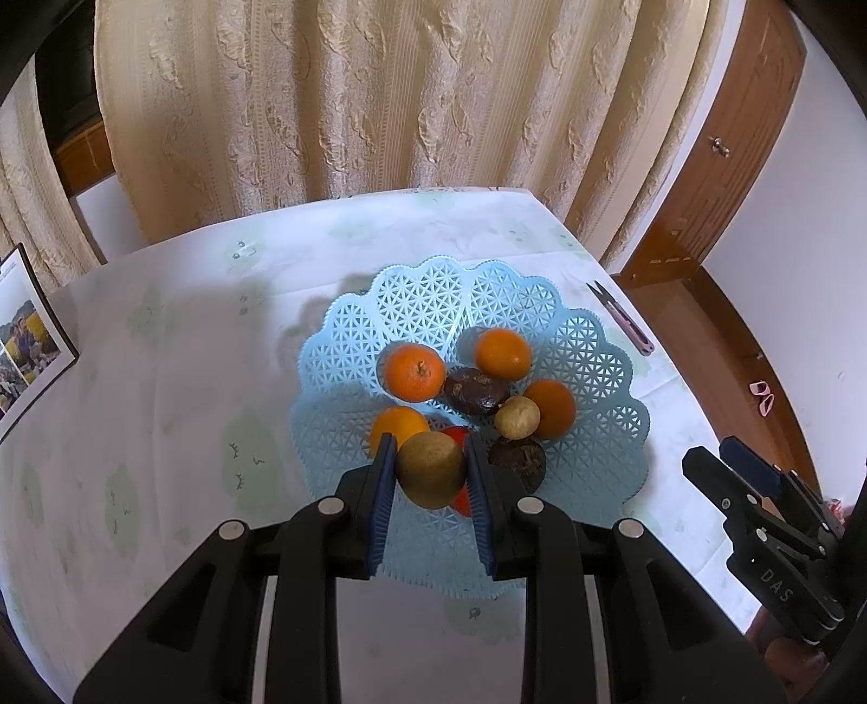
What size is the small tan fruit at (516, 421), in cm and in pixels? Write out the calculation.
Actual size: about 2.7 cm
Opposite edges: (505, 437), (531, 400)
Apparent size = sqrt((531 - 505)^2 + (437 - 400)^2) = 45 px
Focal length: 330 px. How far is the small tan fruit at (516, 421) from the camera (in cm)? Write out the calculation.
Distance = focal length * actual size / apparent size = 330 * 2.7 / 45 = 19.8 cm
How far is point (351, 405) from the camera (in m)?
0.197
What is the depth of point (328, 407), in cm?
18.0
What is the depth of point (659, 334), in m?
1.391
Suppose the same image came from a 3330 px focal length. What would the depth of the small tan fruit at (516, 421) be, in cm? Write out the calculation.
Distance = focal length * actual size / apparent size = 3330 * 2.7 / 45 = 199.8 cm
